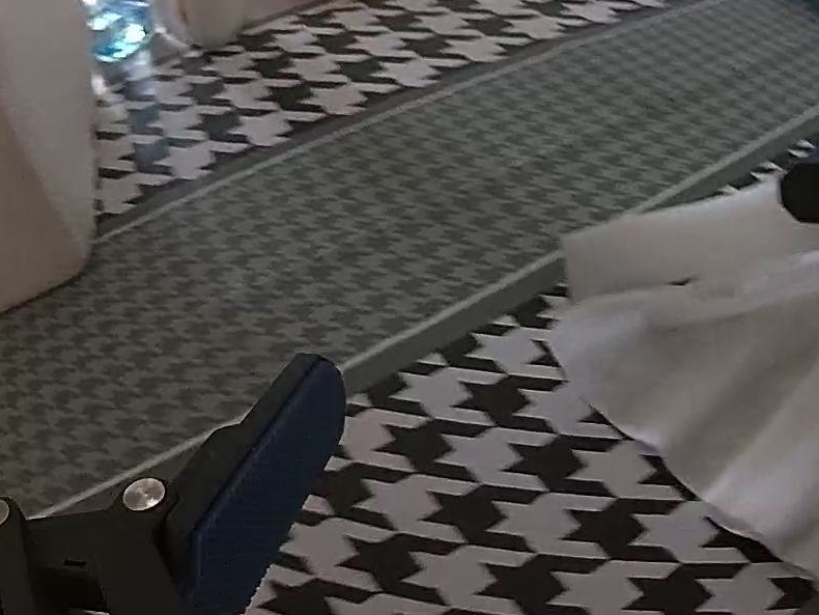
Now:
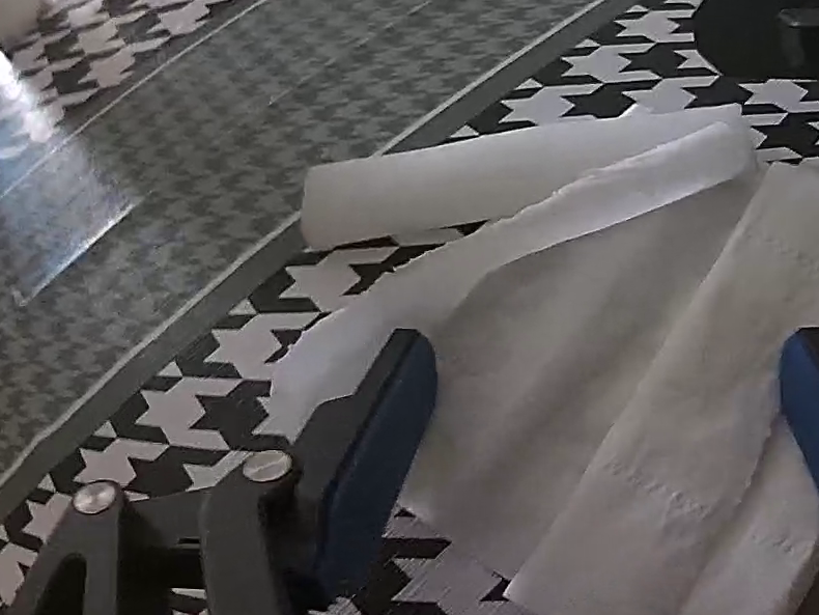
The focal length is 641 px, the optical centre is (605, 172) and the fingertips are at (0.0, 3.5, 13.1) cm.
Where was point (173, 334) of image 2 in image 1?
[436, 331]
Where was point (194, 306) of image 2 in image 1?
[457, 312]
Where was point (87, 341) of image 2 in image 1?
[339, 325]
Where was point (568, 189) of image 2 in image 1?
[754, 267]
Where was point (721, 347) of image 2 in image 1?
out of view
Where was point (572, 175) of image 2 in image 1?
[760, 258]
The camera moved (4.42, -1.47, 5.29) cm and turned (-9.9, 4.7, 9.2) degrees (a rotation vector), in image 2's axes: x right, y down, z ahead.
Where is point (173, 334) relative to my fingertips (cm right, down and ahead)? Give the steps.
In image 1: (436, 331)
Lens distortion: too large to triangulate
Depth: about 12.1 cm
Right of the camera: about -10.1 cm
Down from the camera: about 3.8 cm
From the fingertips = (right, down, depth) - fingertips = (-10.1, 3.8, 12.1) - (0.0, 3.5, 13.1) = (-10.1, 0.3, -1.0) cm
Between the fingers? no
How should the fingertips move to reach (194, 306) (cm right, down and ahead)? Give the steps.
In image 1: (457, 312)
Lens distortion: too large to triangulate
Depth: about 12.7 cm
Right of the camera: about -9.8 cm
Down from the camera: about 3.2 cm
From the fingertips = (right, down, depth) - fingertips = (-9.8, 3.2, 12.7) - (0.0, 3.5, 13.1) = (-9.8, -0.3, -0.4) cm
Between the fingers? no
